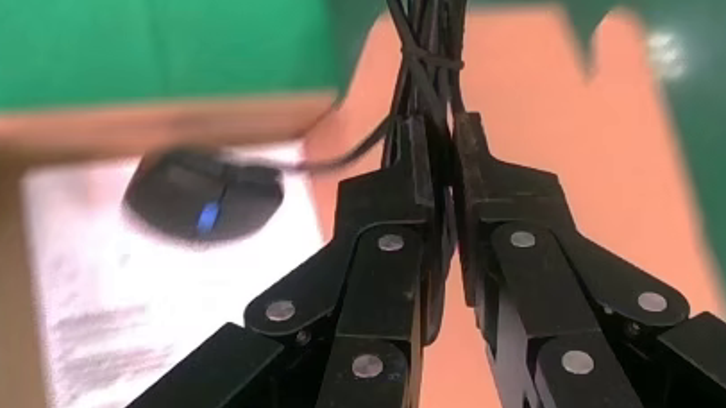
What width must the gripper clear to close on the mouse located at (206, 197) in cm?
4.6
Give me a length estimate for the mouse located at (206, 197). Use cm.
7.2
What's the depth to the mouse located at (206, 197) in cm?
39.1
